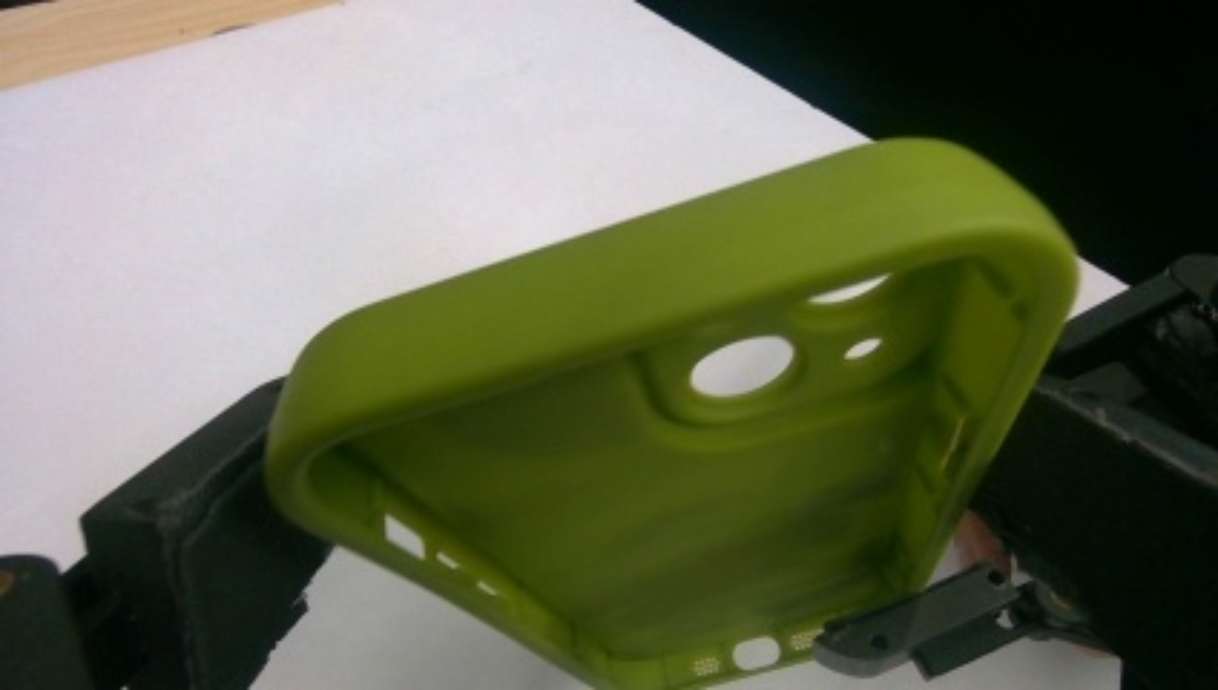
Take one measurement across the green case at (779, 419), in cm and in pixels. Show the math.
Real size ≈ 7.5 cm
Edge pixels: (367, 554), (1058, 329)
Size in pixels = √((1058 - 367)² + (554 - 329)²) = 727 px
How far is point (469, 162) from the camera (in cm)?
30.8
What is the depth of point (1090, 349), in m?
0.137
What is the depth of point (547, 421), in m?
0.069
